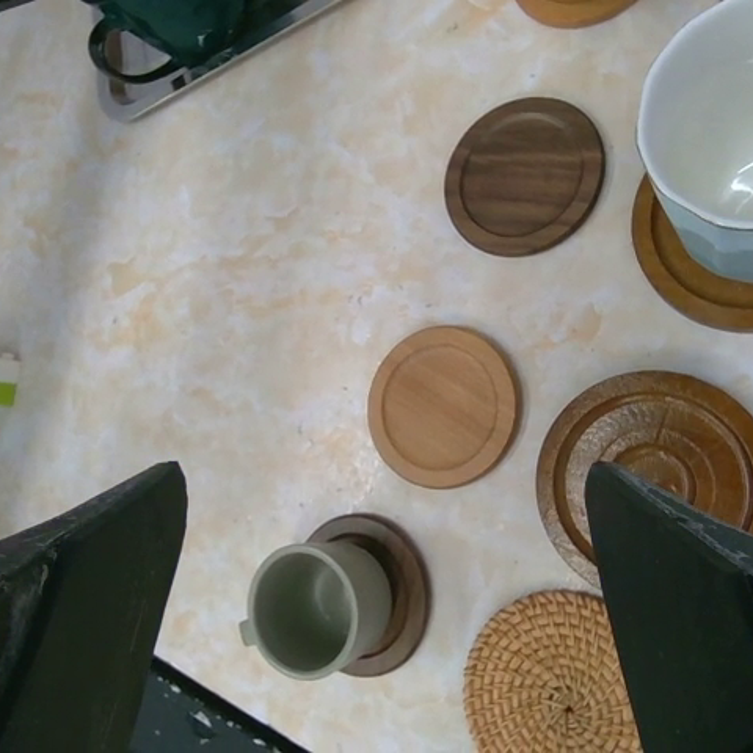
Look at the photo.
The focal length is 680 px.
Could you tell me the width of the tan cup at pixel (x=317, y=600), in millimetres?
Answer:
70 millimetres
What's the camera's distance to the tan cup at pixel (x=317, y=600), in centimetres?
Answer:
38.6 centimetres
